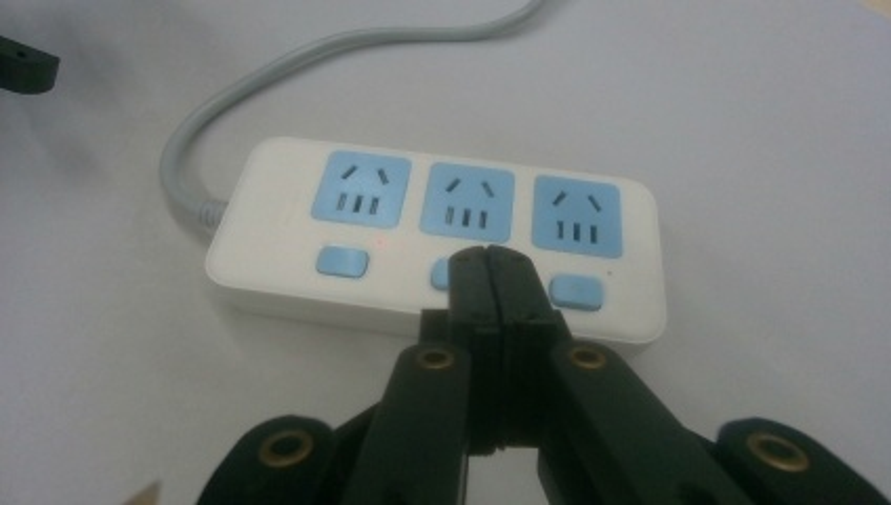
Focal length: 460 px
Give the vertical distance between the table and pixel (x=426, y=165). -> Its height is 29 mm.
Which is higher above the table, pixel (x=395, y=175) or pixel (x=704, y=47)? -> It's pixel (x=395, y=175).
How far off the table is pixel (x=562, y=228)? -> Its height is 29 mm.
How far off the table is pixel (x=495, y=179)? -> Its height is 29 mm.
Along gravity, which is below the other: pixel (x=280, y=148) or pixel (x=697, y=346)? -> It's pixel (x=697, y=346).
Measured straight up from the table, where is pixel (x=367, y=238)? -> It's 29 mm up.
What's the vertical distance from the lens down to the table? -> It's 176 mm up.
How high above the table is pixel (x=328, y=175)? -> Its height is 30 mm.
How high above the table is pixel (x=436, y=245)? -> It's 29 mm up.
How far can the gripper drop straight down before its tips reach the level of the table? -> I'd estimate 74 mm.
